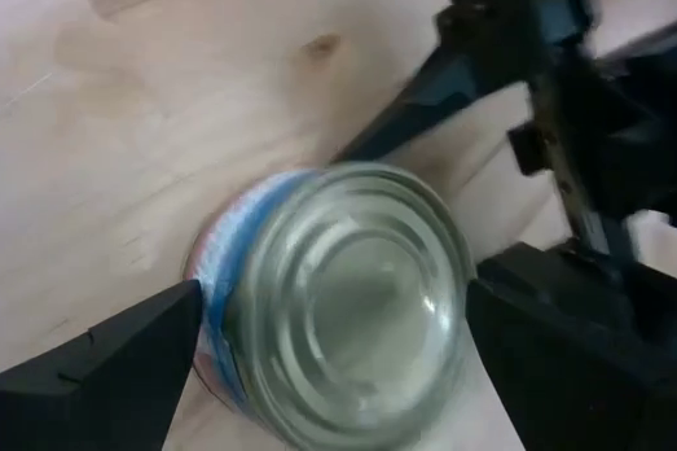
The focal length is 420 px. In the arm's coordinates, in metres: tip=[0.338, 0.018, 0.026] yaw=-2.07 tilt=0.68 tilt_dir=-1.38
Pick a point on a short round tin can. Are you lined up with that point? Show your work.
Short round tin can: at (329, 262)
Spot straight below the gripper: (327, 293)
Offset right in the picture: about 0.000 m
Offset up in the picture: about 0.008 m
Picture right, in the arm's axes = (cos(yaw), sin(yaw)) = (cos(-2.07), sin(-2.07)) = (-0.479, -0.878)
Picture up, in the arm's axes = (-sin(yaw), cos(yaw)) = (0.878, -0.479)
Move = offset right * picture right + offset up * picture up = 0.000 * (-0.479, -0.878) + 0.008 * (0.878, -0.479) = (0.007, -0.004) m
New position = tip + move = (0.338, 0.018) + (0.007, -0.004) = (0.345, 0.014) m
Length of the move = sqrt(0.007^2 + (-0.004)^2) = 0.008 m
Lined up (within 0.02 m)? 0.008 < 0.02, so yes
